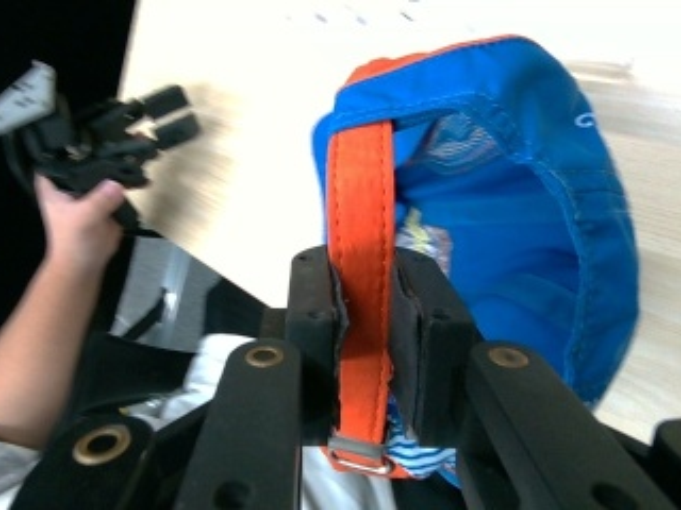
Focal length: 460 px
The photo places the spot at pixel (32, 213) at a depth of 112.0 cm.
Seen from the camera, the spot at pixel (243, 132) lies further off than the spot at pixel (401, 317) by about 33.6 cm.
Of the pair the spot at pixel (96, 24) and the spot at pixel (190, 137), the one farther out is the spot at pixel (96, 24).
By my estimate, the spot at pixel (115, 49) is 111.3 cm from the camera.
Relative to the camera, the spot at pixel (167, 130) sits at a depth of 39.2 cm.
